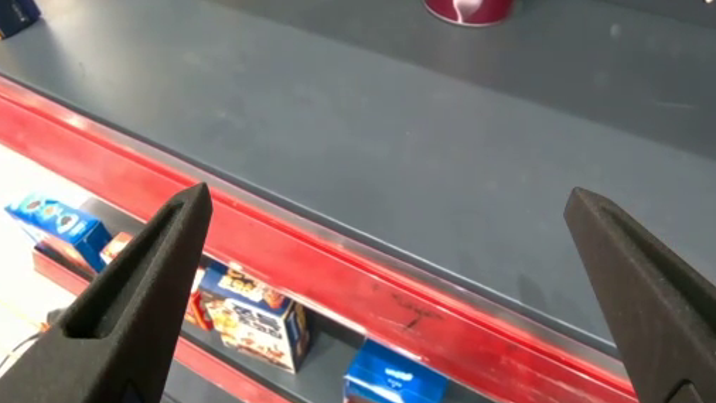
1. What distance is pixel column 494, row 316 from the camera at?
23.4 centimeters
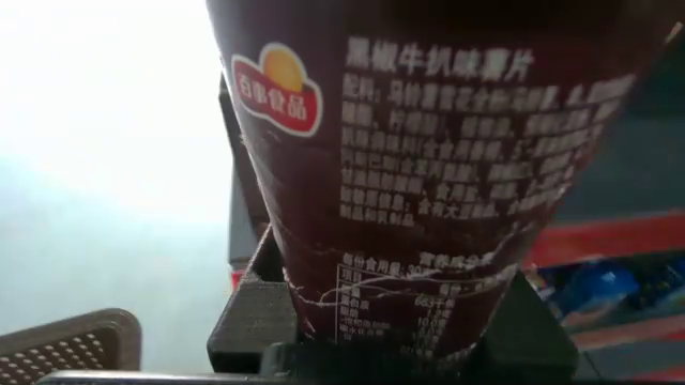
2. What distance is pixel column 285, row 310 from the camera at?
7.3 centimeters
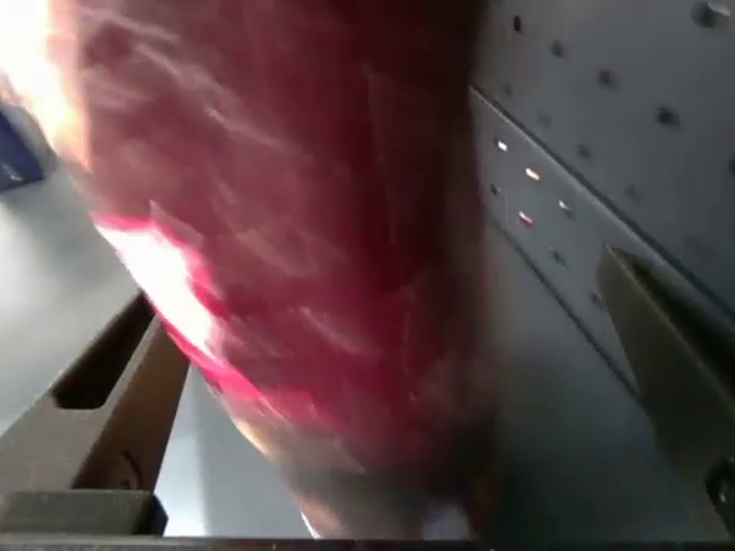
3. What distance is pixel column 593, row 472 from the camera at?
16.4 centimeters
